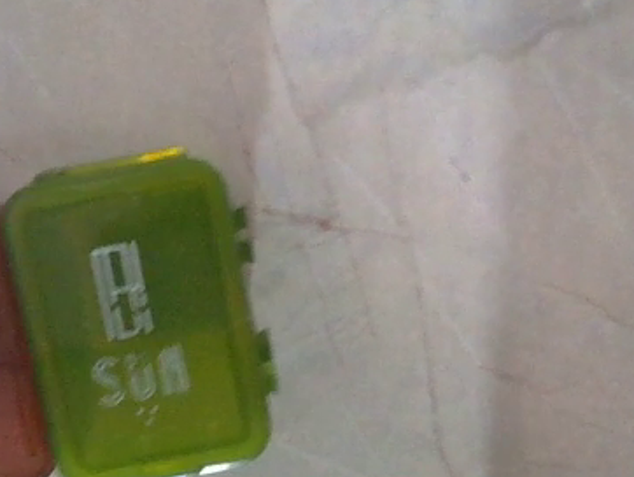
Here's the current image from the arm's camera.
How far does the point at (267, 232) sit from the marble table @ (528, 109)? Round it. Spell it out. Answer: five centimetres
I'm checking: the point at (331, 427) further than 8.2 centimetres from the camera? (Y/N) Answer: Y
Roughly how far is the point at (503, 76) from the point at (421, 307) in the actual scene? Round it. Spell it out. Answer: four centimetres
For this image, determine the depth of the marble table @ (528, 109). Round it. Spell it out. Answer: eleven centimetres
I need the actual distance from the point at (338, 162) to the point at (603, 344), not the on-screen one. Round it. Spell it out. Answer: five centimetres
